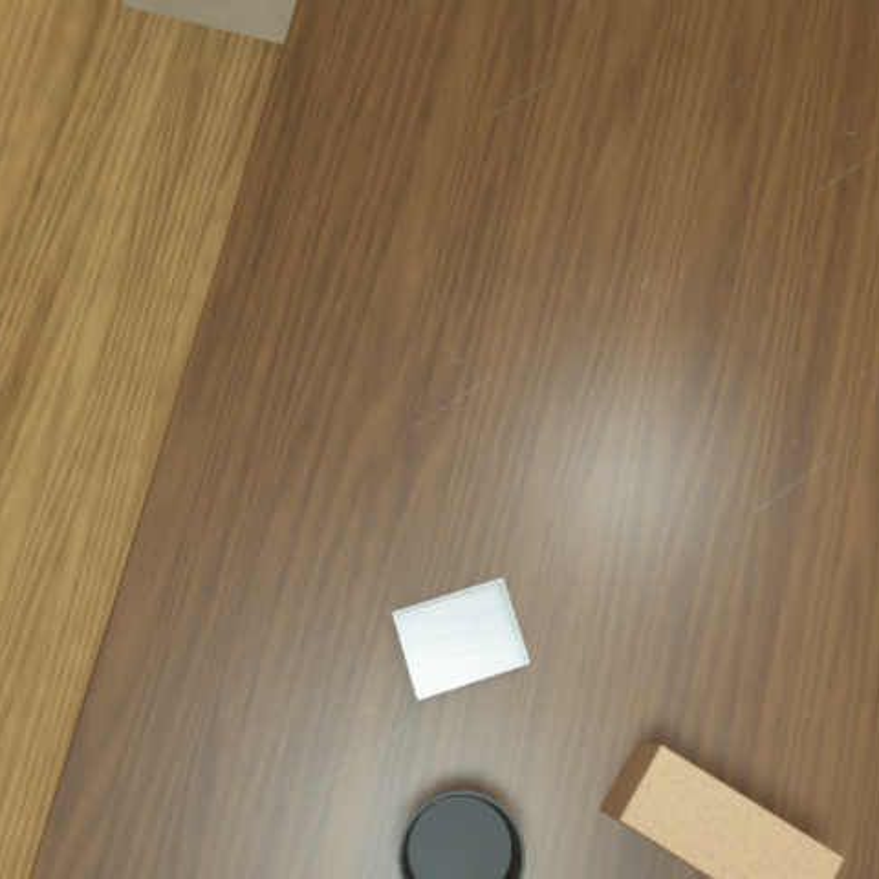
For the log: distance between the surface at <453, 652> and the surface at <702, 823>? 0.229 m
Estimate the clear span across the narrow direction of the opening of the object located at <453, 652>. 0.064 m
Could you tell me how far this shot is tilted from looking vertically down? 13°
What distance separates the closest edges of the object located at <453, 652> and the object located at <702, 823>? 0.101 m
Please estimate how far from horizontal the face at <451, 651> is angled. 0°
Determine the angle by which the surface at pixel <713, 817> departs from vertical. 90°
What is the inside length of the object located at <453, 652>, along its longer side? 0.084 m
